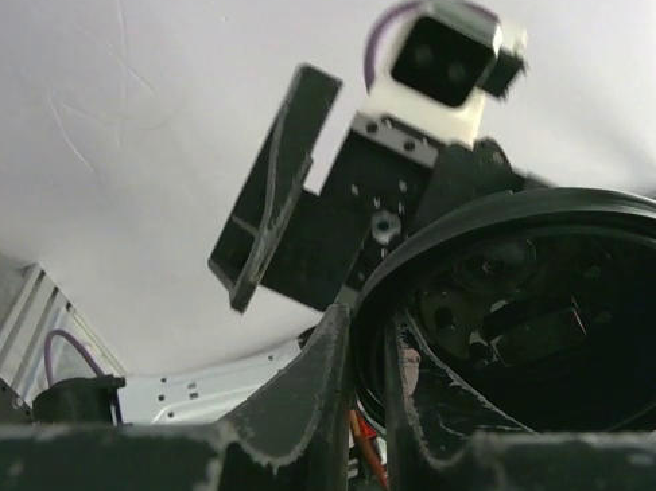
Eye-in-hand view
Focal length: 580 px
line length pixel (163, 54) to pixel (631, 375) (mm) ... 661
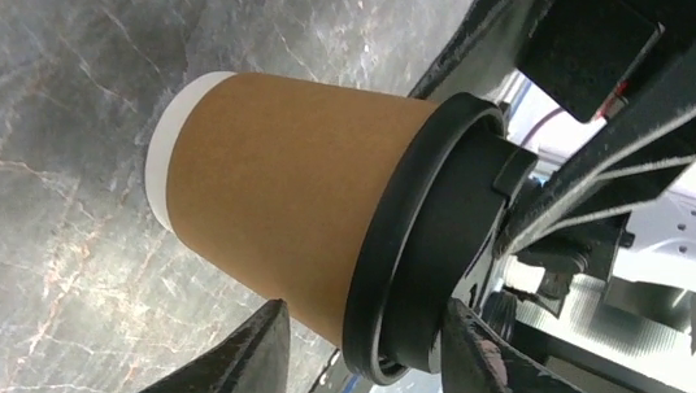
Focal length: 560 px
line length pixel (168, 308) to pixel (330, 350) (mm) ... 186
